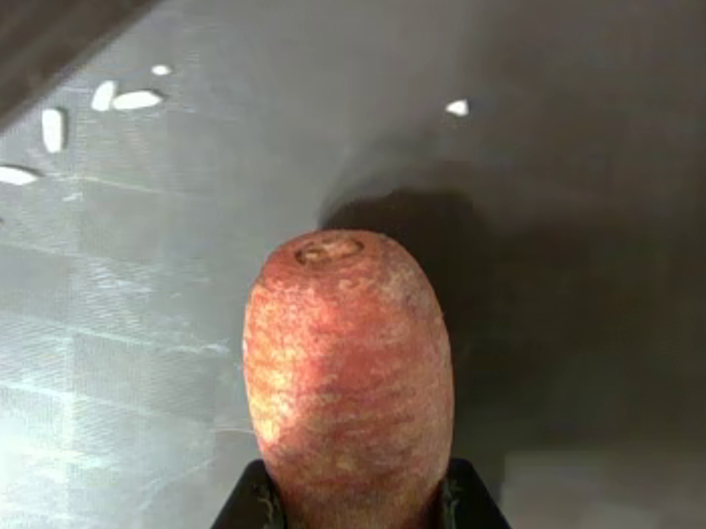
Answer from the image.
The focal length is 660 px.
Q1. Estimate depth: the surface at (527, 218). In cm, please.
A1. 9.3

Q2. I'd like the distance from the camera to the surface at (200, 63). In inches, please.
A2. 3.5

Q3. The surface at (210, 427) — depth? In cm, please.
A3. 10.8

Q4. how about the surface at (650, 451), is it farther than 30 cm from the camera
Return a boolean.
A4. false

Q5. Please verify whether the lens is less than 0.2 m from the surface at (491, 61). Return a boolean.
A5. true

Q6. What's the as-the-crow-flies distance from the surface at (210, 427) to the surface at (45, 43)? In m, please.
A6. 0.063

